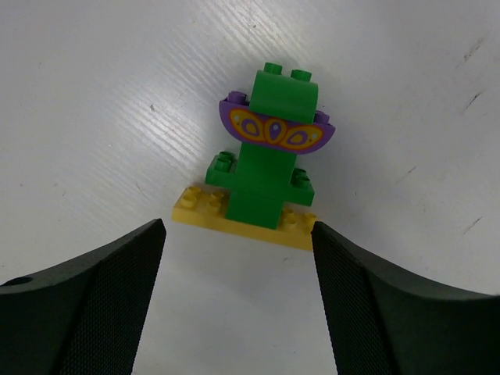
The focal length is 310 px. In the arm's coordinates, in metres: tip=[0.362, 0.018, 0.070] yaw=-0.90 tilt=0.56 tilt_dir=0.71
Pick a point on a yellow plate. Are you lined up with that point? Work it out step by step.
Yellow plate: at (244, 230)
Spot straight below the gripper: (240, 202)
Offset right in the image ≈ 0.002 m
Offset up in the image ≈ -0.018 m
Image right, in the arm's axes = (cos(yaw), sin(yaw)) = (cos(-0.90), sin(-0.90)) = (0.622, -0.783)
Image up, in the arm's axes = (-sin(yaw), cos(yaw)) = (0.783, 0.622)
Move = offset right · image right + offset up · image up = 0.002 · (0.622, -0.783) + (-0.018) · (0.783, 0.622) = (-0.013, -0.013) m
Goal = tip + move = (0.362, 0.018) + (-0.013, -0.013) = (0.349, 0.005) m
Length of the move = √((-0.013)² + (-0.013)²) = 0.018 m
Lined up (within 0.02 m)? 0.018 < 0.02, so yes
